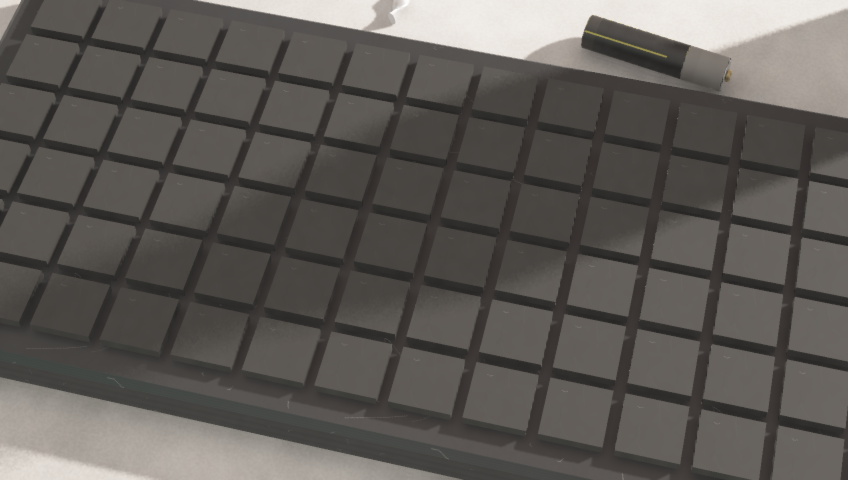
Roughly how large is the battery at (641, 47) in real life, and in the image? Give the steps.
Physical size ≈ 4.6 cm
Edge pixels: (584, 29), (730, 76)
Apparent size = √((730 − 584)² + (76 − 29)²) = 153 px
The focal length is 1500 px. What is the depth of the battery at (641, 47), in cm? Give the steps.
Distance from the camera = focal length × physical size ÷ apparent size = 1500 × 4.6 ÷ 153 = 45.1 cm
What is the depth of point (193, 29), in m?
0.441
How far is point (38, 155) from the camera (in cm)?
41.6
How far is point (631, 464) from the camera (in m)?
0.367
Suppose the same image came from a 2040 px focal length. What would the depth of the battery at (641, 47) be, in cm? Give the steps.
Distance from the camera = focal length × physical size ÷ apparent size = 2040 × 4.6 ÷ 153 = 61.3 cm
